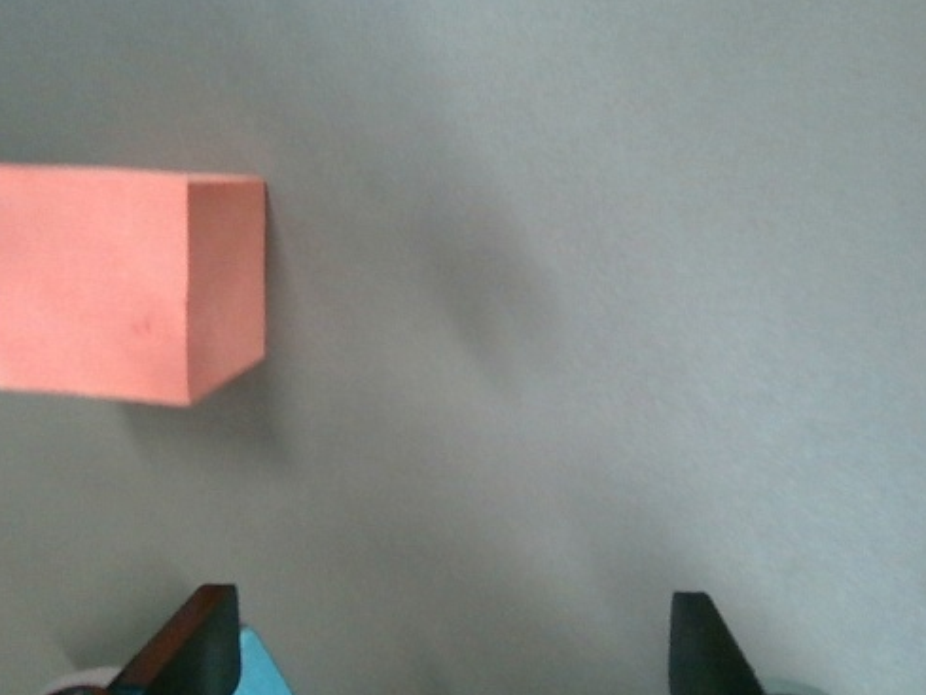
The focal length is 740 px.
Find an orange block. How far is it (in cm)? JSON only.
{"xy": [116, 283], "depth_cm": 19.7}
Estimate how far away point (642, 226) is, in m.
0.246
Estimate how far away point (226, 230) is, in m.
0.220
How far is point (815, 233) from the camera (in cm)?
24.4
